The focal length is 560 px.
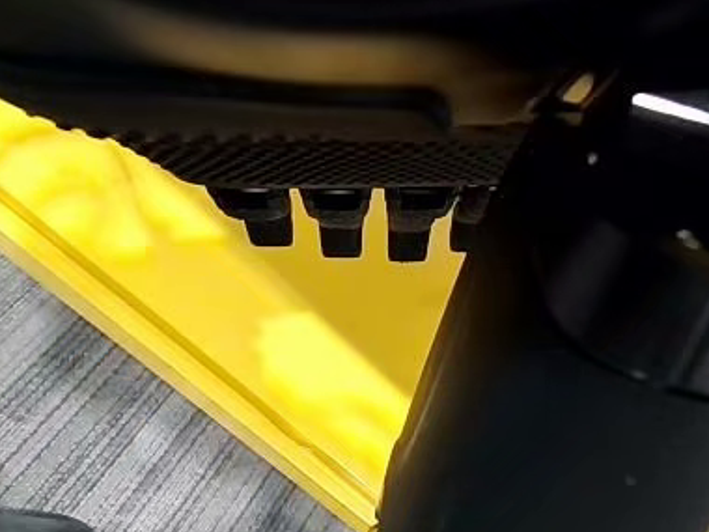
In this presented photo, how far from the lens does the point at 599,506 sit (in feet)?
0.235

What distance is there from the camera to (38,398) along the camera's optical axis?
1.713 ft

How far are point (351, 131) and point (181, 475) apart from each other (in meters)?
0.550

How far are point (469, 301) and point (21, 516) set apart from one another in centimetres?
53.5

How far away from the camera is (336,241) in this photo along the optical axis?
0.181 meters

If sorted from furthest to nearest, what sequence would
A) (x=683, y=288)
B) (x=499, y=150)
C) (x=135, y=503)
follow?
(x=135, y=503) → (x=499, y=150) → (x=683, y=288)

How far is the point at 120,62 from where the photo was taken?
63mm

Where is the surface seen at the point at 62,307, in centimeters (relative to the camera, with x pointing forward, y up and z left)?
(55.3, -4.1, 28.1)

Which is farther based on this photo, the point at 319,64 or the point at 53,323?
the point at 53,323

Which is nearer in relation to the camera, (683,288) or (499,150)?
(683,288)

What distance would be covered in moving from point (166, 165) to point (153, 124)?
21mm

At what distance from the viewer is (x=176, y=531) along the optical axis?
530 millimetres

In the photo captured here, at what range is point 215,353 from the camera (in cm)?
36.1

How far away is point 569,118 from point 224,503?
572mm

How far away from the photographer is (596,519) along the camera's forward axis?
0.073 meters

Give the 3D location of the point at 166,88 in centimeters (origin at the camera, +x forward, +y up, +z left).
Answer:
(6.6, 2.0, 2.1)

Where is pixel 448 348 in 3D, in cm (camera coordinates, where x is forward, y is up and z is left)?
(8.1, -1.2, -1.3)

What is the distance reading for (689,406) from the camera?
0.063 m

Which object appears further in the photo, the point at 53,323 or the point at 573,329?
the point at 53,323

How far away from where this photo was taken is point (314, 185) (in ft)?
0.332

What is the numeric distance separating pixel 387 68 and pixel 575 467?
2.13 inches

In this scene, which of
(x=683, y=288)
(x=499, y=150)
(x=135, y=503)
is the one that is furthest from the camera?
(x=135, y=503)
